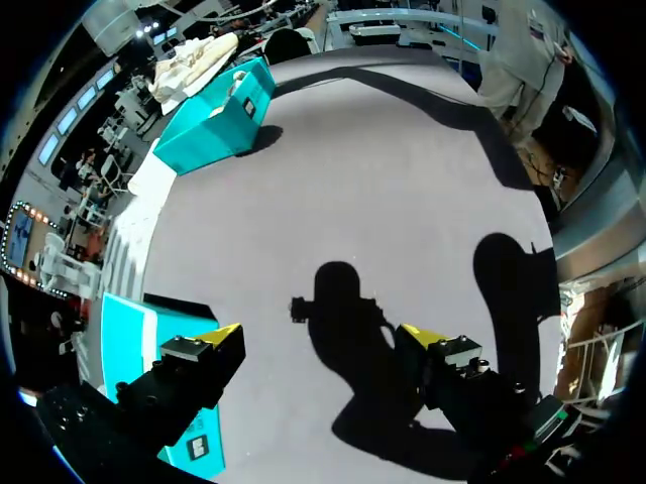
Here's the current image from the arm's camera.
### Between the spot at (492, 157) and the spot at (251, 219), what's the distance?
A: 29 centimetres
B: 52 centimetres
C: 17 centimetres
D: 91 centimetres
B: 52 centimetres

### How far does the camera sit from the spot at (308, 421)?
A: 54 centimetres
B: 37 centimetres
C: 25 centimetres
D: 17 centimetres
C: 25 centimetres

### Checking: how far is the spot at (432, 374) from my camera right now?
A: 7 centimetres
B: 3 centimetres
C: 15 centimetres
A: 7 centimetres

